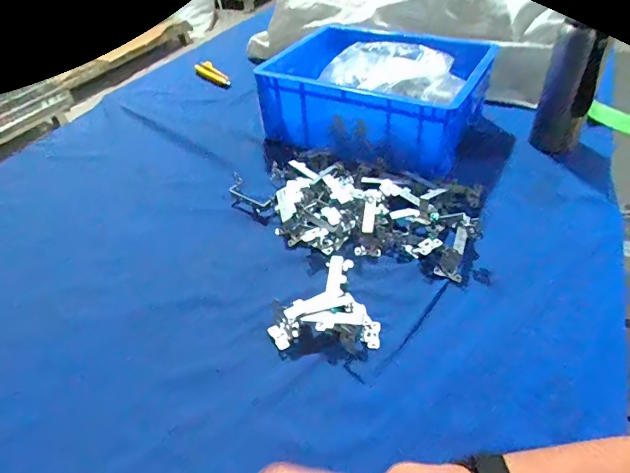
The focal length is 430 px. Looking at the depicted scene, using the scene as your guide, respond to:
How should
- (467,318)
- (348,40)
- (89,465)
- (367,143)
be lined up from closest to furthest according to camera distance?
1. (89,465)
2. (467,318)
3. (367,143)
4. (348,40)

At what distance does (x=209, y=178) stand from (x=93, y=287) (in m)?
0.250

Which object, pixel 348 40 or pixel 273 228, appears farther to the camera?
pixel 348 40

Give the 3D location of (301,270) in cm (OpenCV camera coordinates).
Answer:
(-1.8, 4.4, 55.2)

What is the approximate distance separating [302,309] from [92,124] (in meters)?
0.686

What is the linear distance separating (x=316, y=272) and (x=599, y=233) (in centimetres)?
53.8

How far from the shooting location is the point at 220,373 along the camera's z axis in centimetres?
49.1

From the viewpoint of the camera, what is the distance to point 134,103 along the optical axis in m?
0.952

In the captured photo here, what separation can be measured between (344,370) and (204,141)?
52.7 cm

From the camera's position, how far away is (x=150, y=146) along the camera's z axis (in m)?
0.824

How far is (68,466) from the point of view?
437 mm

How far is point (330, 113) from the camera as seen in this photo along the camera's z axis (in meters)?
0.683

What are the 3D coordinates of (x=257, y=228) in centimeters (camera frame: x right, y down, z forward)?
(-8.4, -1.2, 63.1)

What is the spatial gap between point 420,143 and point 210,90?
542 mm

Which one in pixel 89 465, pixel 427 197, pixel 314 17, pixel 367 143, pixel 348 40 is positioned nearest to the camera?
pixel 89 465

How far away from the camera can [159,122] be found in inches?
34.61

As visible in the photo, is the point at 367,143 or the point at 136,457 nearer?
the point at 136,457

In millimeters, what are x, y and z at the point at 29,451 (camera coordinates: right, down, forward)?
(-291, 219, 441)

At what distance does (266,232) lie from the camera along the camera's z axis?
0.622 metres

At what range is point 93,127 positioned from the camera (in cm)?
88.2

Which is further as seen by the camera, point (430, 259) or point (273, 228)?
point (273, 228)

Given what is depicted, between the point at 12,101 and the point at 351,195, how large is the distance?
7.373 ft

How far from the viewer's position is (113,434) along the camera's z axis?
46.0 centimetres
